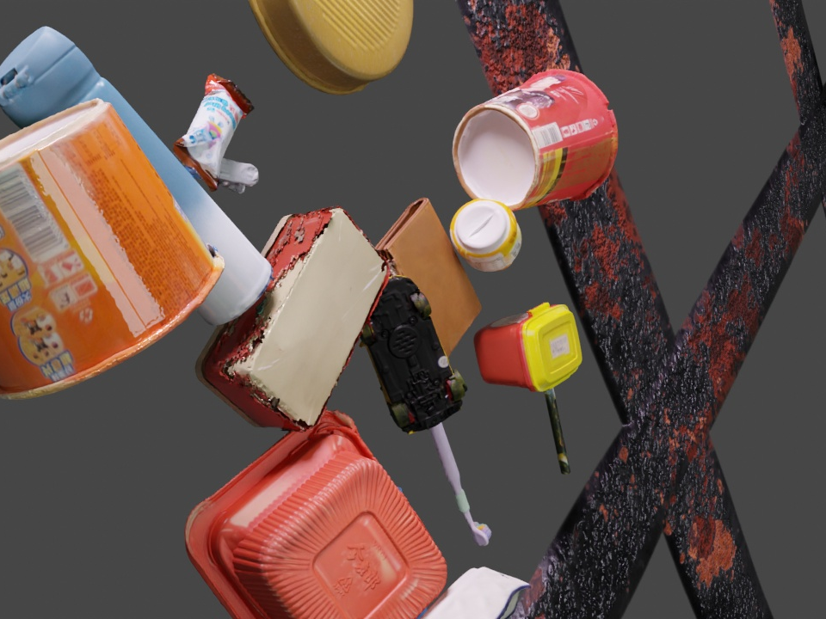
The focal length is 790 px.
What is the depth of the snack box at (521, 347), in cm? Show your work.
Edge pixels: (475, 348), (581, 348)
Actual span ≈ 10.9 cm
Span in the image = 581 − 475 = 106 px
Distance = focal length × actual span ÷ span in the image = 790 × 10.9 ÷ 106 = 81.2 cm
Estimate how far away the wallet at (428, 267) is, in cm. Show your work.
Edge pixels: (398, 218), (469, 327)
Actual span ≈ 12.4 cm
Span in the image = √((469 − 398)² + (327 − 218)²) = 130 px
Distance = focal length × actual span ÷ span in the image = 790 × 12.4 ÷ 130 = 75.4 cm
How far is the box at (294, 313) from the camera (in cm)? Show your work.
Edge pixels: (355, 223), (242, 415)
Actual span ≈ 17.1 cm
Span in the image = √((355 − 242)² + (415 − 223)²) = 223 px
Distance = focal length × actual span ÷ span in the image = 790 × 17.1 ÷ 223 = 60.6 cm
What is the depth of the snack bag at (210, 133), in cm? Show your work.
Edge pixels: (215, 74), (215, 190)
Actual span ≈ 8.6 cm
Span in the image = 190 − 74 = 116 px
Distance = focal length × actual span ÷ span in the image = 790 × 8.6 ÷ 116 = 58.6 cm
